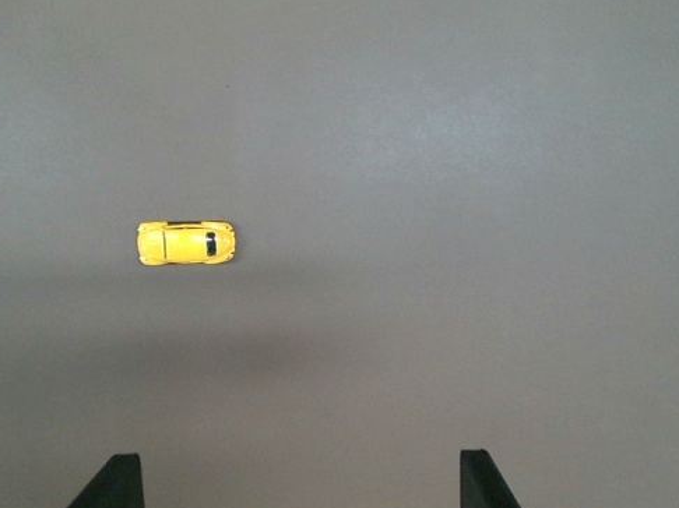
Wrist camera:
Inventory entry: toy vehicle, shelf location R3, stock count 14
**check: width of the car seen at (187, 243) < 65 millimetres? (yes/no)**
Yes.

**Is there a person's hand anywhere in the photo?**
No, there isn't.

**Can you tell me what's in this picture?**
A small yellow toy car sits on a plain grey surface, seen from above, with two dark gripper fingers at the bottom edge.

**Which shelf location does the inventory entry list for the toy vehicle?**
R3

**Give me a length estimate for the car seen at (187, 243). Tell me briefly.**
Probably 104 millimetres.

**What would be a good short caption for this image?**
A yellow toy car on a bare grey surface, viewed from above.

